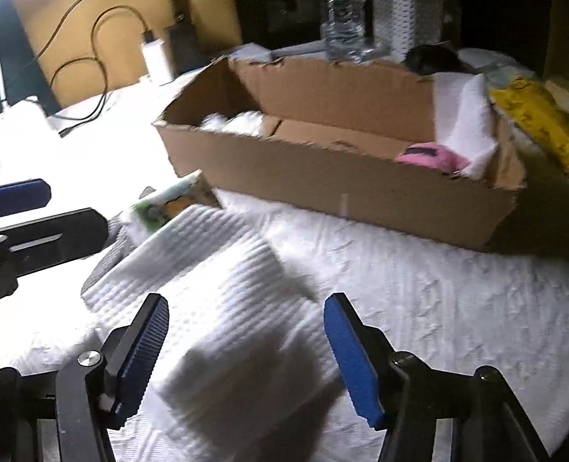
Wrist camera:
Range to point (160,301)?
10.0 cm.
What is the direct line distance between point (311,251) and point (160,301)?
12.4 cm.
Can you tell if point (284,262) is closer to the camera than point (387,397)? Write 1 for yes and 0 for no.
0
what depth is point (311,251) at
20.8 cm.
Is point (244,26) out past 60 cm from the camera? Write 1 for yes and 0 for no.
0
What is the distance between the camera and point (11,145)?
26.6 cm.
